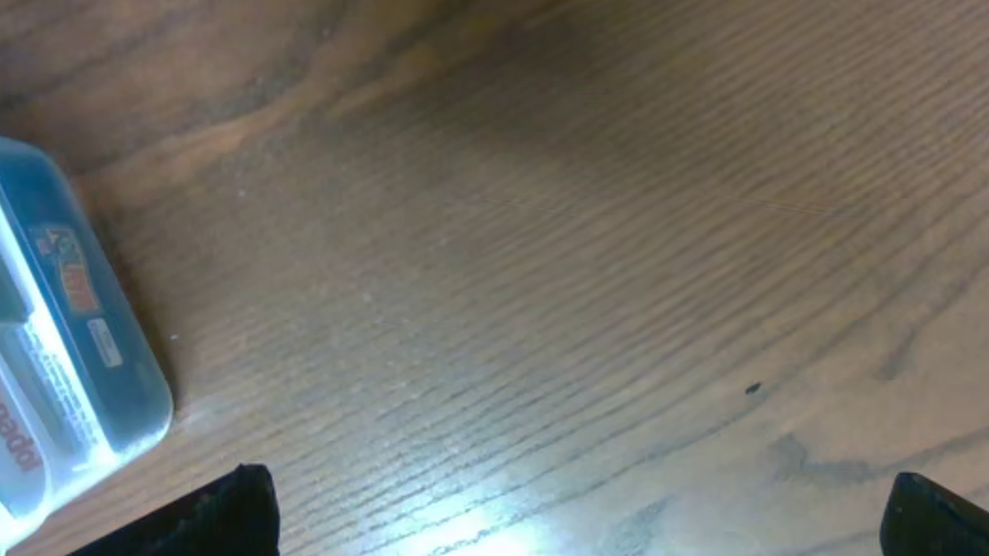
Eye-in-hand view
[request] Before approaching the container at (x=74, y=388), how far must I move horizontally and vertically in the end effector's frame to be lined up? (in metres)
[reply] left: 0.15, then down: 0.03
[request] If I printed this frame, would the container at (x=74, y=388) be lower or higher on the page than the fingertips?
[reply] higher
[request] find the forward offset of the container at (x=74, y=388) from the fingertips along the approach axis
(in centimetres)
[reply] 8
